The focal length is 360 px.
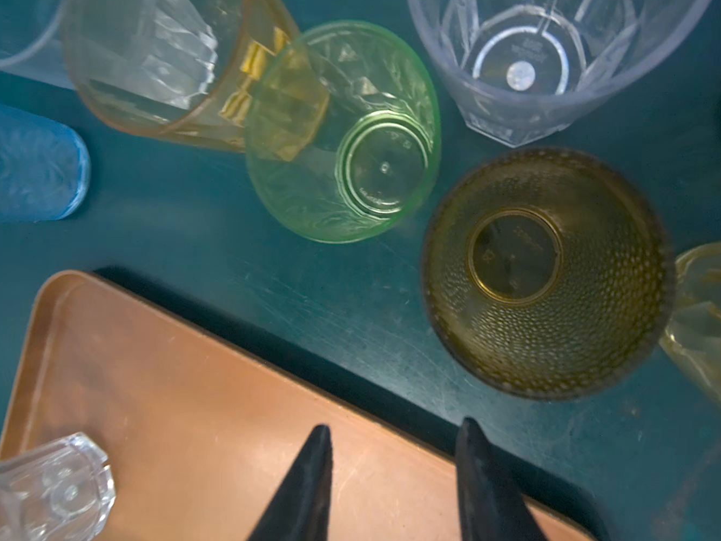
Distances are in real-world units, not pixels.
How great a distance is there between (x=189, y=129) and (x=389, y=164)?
9.7 centimetres

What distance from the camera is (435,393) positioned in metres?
0.201

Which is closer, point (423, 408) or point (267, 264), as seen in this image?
point (423, 408)

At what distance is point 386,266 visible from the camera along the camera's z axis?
20.3 centimetres

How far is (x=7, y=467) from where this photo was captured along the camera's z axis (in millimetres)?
233

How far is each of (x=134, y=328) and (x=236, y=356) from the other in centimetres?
7.9

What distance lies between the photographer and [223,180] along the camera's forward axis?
232 mm

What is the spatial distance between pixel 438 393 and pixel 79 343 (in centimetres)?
24.9

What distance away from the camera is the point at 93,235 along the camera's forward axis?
0.881ft

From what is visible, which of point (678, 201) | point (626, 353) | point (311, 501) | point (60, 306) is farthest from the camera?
point (60, 306)

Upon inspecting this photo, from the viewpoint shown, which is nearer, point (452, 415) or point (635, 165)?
point (635, 165)

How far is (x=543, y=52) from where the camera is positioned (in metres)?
0.160

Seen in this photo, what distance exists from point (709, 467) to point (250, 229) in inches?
10.19

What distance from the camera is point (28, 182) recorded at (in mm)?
229

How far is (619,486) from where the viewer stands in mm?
177

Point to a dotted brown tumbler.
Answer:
[546,272]

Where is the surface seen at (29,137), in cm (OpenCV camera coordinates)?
(-19.7, -7.5, 22.6)

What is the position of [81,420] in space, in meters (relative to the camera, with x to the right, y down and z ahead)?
(-0.192, 0.095, 0.278)
